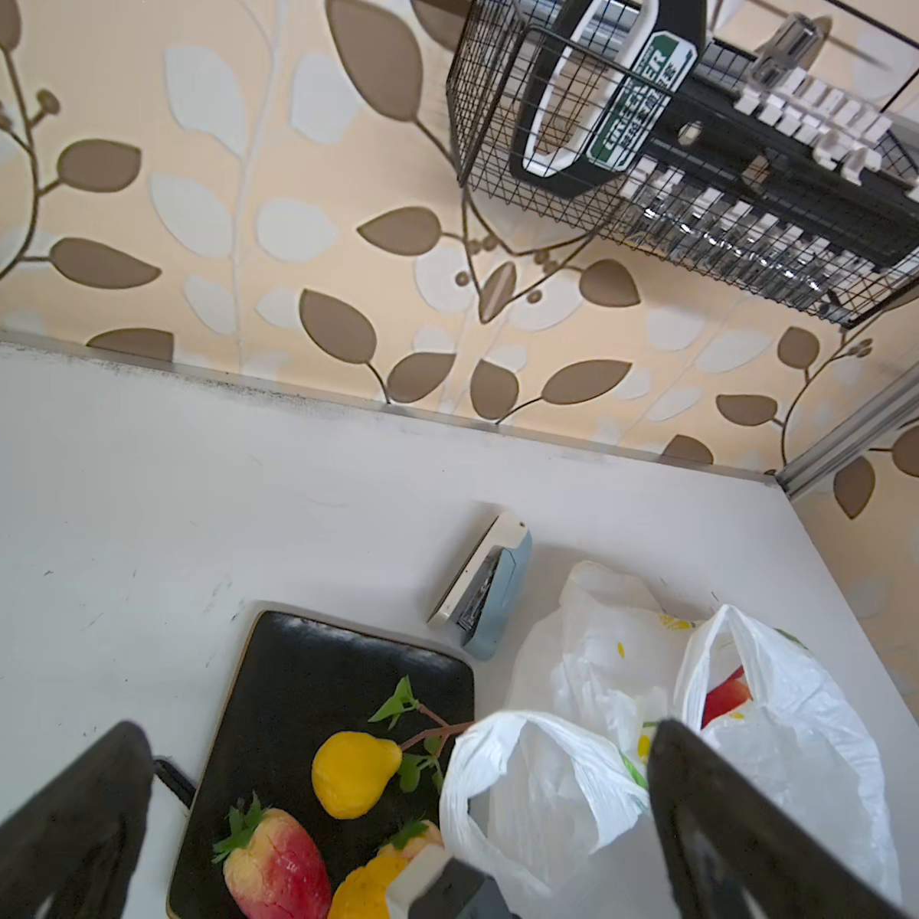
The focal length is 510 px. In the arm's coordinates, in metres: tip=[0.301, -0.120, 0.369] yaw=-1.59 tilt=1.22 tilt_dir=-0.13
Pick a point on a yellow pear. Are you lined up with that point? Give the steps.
Yellow pear: at (355, 763)
Spot straight below the gripper: (240, 908)
Offset right in the image ≈ 0.061 m
Offset up in the image ≈ 0.072 m
Image right, in the arm's axes = (cos(yaw), sin(yaw)) = (cos(-1.59), sin(-1.59)) = (-0.019, -1.000)
Image up, in the arm's axes = (-sin(yaw), cos(yaw)) = (1.000, -0.019)
Move = offset right × image right + offset up × image up = 0.061 × (-0.019, -1.000) + 0.072 × (1.000, -0.019) = (0.071, -0.062) m
New position = tip + move = (0.301, -0.120) + (0.071, -0.062) = (0.372, -0.182) m
Distance to move = √(0.071² + (-0.062)²) = 0.094 m
Lined up (within 0.02 m)? 0.094 ≥ 0.02, so no
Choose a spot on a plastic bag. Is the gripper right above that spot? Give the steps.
Plastic bag: at (795, 738)
Spot straight below the gripper: (240, 908)
Offset right in the image ≈ 0.352 m
Offset up in the image ≈ 0.080 m
Image right, in the arm's axes = (cos(yaw), sin(yaw)) = (cos(-1.59), sin(-1.59)) = (-0.019, -1.000)
Image up, in the arm's axes = (-sin(yaw), cos(yaw)) = (1.000, -0.019)
Move = offset right × image right + offset up × image up = 0.352 × (-0.019, -1.000) + 0.080 × (1.000, -0.019) = (0.073, -0.354) m
New position = tip + move = (0.301, -0.120) + (0.073, -0.354) = (0.374, -0.474) m
Distance to move = √(0.073² + (-0.354)²) = 0.361 m
Lined up (within 0.02 m)? 0.361 ≥ 0.02, so no
